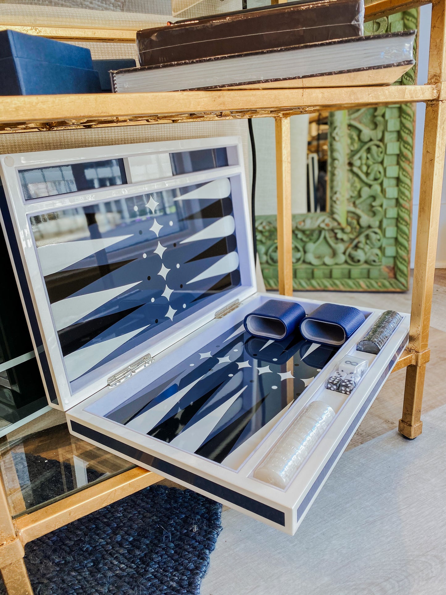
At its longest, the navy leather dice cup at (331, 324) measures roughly 8.1 cm.
